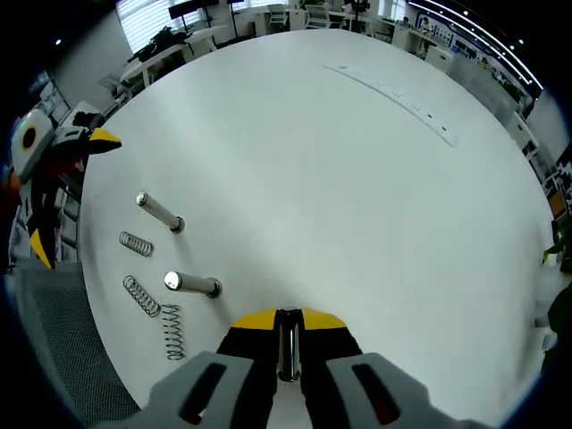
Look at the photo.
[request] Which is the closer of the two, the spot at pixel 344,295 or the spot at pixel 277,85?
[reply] The spot at pixel 344,295.
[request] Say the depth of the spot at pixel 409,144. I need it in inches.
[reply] 7.8 inches.
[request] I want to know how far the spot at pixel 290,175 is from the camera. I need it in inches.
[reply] 7.2 inches.
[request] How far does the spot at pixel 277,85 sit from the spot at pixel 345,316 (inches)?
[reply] 13.3 inches.
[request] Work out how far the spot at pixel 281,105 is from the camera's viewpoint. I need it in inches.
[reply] 9.1 inches.
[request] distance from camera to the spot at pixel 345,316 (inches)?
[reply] 5.2 inches.
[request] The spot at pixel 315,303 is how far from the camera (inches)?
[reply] 5.4 inches.
